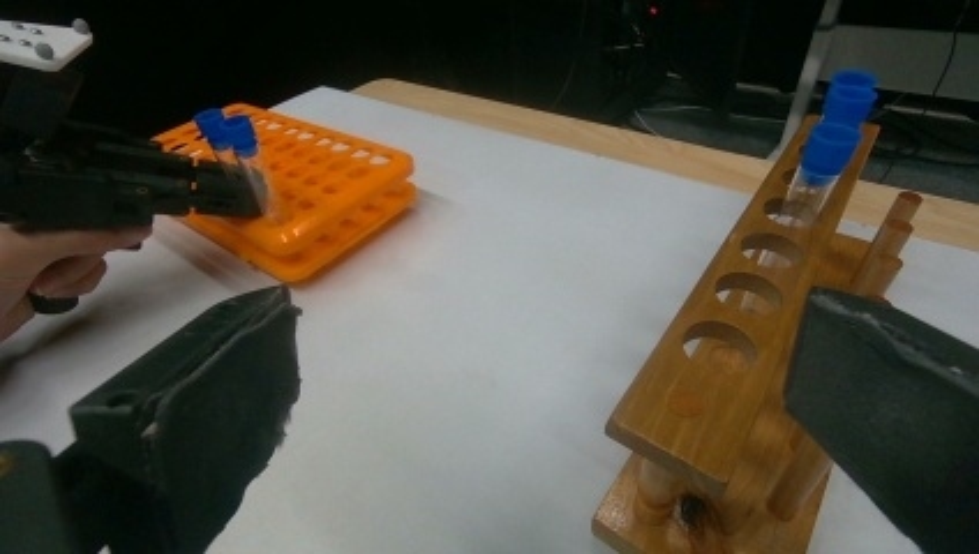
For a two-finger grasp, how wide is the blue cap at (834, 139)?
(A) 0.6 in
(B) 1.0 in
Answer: A
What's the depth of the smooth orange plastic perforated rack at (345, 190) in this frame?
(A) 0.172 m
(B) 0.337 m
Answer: B
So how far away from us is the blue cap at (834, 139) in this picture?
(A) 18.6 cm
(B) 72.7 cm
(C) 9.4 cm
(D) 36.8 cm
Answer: A
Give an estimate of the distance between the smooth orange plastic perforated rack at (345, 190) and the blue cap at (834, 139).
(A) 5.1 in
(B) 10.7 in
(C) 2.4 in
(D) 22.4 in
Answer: B
